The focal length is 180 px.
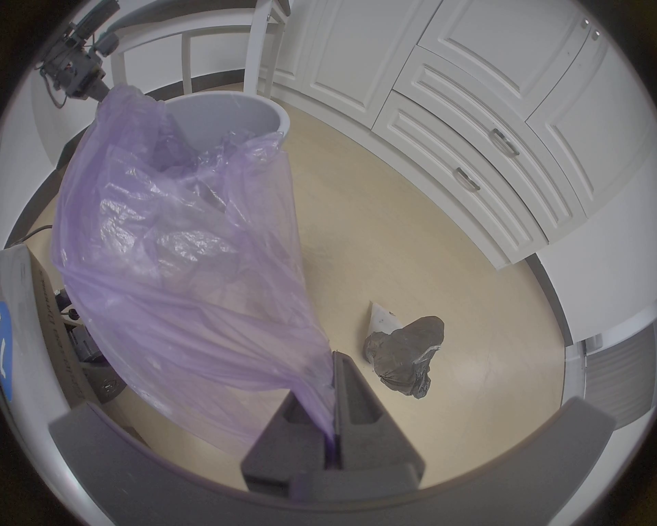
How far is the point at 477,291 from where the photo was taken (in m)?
0.496

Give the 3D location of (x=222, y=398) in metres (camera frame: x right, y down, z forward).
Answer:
(-0.165, 0.211, 0.210)

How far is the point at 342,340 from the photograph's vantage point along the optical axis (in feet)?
1.020

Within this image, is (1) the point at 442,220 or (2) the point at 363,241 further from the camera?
(1) the point at 442,220

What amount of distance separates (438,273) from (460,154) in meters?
0.410

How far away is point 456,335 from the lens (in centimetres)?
39.1

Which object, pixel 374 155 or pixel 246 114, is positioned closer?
pixel 246 114

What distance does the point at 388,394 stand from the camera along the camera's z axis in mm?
284

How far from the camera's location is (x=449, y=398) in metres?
0.309

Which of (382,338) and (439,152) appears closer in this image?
(382,338)

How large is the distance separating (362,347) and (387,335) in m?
0.080

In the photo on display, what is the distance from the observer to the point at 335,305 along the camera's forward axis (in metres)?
0.338

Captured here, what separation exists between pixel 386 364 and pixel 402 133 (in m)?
0.716

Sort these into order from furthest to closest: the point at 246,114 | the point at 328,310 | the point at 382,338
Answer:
the point at 328,310 → the point at 382,338 → the point at 246,114

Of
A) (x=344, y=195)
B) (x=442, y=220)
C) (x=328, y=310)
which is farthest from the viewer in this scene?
(x=442, y=220)

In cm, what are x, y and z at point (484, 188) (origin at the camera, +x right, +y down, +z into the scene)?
(54.0, -25.8, 46.3)

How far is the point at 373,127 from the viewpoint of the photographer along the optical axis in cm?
57.7

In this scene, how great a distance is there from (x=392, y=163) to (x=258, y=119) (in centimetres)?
62.2

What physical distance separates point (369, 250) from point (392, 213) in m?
0.184

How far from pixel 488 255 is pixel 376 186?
0.563m

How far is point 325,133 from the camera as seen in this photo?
63.7cm

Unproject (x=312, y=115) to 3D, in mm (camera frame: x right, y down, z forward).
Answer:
(-72, -701, 690)

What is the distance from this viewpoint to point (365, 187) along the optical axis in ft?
1.757
